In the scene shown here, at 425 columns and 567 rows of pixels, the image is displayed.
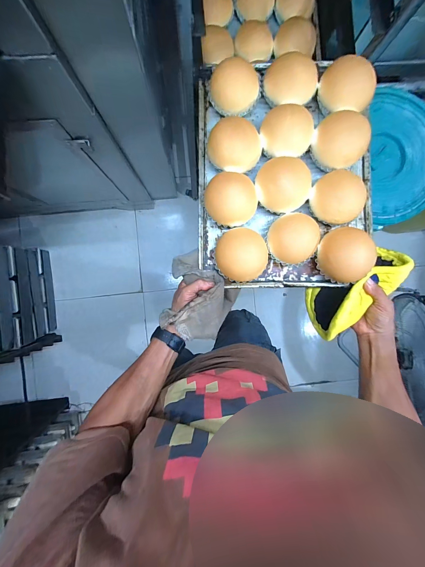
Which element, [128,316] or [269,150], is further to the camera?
[128,316]

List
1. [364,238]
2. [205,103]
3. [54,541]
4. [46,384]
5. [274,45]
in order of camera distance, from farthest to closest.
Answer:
[46,384] > [274,45] > [205,103] > [364,238] > [54,541]

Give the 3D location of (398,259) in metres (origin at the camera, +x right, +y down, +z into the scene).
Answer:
(0.341, -0.045, 0.445)

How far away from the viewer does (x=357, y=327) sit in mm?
476

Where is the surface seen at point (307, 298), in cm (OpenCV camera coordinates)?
(20.7, 3.2, 52.8)

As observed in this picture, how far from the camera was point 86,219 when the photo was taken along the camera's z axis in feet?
4.172

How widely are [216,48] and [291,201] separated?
0.451m

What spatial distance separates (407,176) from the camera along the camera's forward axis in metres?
0.796

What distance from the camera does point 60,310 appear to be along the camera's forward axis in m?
1.249

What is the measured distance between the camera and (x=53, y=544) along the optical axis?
7.47 inches

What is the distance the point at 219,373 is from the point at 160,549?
257 mm

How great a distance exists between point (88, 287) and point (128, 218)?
417mm

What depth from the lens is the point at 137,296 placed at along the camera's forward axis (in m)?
1.272

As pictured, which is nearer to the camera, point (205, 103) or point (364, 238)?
point (364, 238)

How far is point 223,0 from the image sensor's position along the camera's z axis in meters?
0.584

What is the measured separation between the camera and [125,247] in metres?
1.262

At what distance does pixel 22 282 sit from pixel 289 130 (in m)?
1.127

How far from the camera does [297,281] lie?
1.548ft

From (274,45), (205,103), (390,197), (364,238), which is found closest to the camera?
(364,238)

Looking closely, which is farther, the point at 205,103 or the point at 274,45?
the point at 274,45

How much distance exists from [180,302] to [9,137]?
0.870m

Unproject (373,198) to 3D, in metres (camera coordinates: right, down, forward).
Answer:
(0.537, -0.282, 0.810)

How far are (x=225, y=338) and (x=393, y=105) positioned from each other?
910 millimetres
